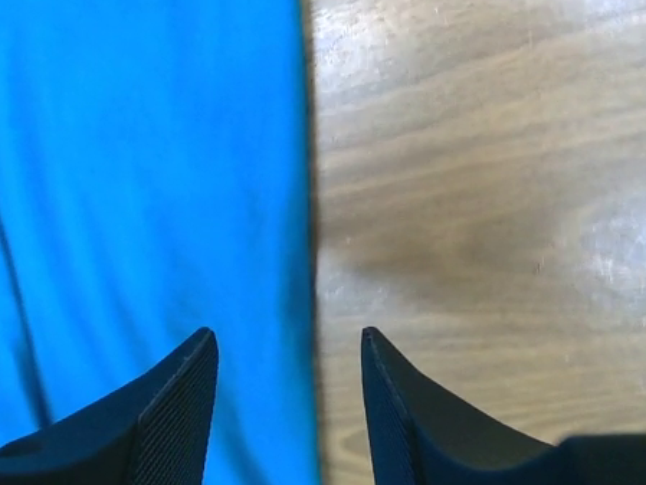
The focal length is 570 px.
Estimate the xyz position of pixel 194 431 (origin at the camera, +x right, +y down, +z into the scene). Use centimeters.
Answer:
(-2.7, 3.9, 11.5)

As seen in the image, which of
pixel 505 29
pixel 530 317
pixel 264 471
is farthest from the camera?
pixel 264 471

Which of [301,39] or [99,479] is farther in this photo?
[301,39]

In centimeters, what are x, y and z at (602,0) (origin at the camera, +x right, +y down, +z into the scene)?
(6.8, -5.9, 14.1)

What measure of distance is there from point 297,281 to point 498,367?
0.07 m

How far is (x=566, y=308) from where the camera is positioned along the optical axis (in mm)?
166

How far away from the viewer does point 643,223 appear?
0.15 metres

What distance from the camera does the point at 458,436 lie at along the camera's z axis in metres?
0.08

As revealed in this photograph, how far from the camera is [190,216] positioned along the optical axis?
188 millimetres

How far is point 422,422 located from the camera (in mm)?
84

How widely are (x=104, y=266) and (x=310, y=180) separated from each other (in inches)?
3.40

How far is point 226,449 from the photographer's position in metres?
0.22

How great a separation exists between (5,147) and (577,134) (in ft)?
0.61

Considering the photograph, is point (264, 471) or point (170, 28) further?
point (264, 471)

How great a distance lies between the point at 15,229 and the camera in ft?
0.69

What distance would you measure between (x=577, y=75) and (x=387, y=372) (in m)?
0.09

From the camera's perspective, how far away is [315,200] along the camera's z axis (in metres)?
0.18

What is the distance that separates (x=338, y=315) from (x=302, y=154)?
54mm

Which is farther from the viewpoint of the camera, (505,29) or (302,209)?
(302,209)

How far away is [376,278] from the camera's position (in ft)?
0.59

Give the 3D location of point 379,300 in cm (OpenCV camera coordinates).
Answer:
(1.8, 1.9, 18.2)

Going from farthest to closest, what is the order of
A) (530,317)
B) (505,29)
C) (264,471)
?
(264,471) → (530,317) → (505,29)

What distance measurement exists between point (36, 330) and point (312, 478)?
4.98 inches
